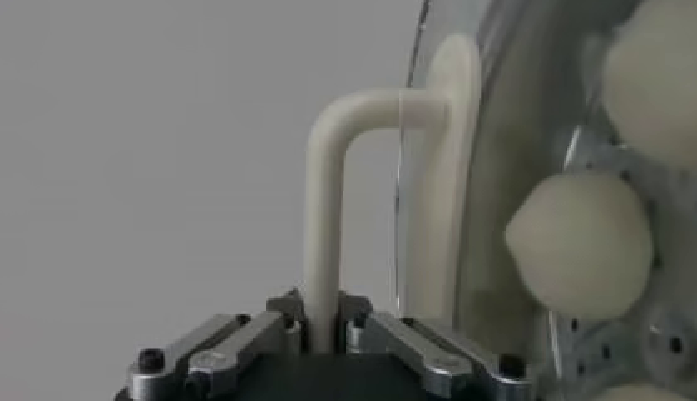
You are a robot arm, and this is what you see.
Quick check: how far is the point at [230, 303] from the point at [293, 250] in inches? I'd say 3.0 inches.
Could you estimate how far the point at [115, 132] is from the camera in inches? I'd estimate 17.9 inches.
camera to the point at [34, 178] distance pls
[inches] It's about 18.0 inches away.
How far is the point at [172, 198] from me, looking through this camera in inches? About 18.8 inches.
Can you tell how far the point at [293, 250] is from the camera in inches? The depth is 19.8 inches.
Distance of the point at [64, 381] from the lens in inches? About 19.7 inches from the camera.
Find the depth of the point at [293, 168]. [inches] The camera is 19.1 inches from the point at [293, 168].
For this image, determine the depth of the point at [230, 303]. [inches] It's 19.9 inches away.
